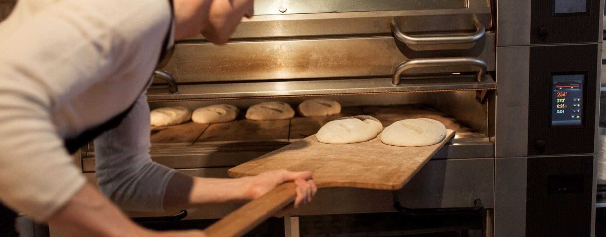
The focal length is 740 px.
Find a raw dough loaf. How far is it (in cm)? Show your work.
Pixel: (414, 133)
Opposite edges: (380, 135), (445, 130)
Size in pixels = sqrt((445 - 380)^2 + (135 - 130)^2) = 65 px
Physical size: about 20.0 cm
Distance = focal length * physical size / size in pixels = 740 * 20.0 / 65 = 227.7 cm
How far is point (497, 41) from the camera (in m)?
2.447
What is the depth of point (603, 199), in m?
2.629
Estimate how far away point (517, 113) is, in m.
2.469
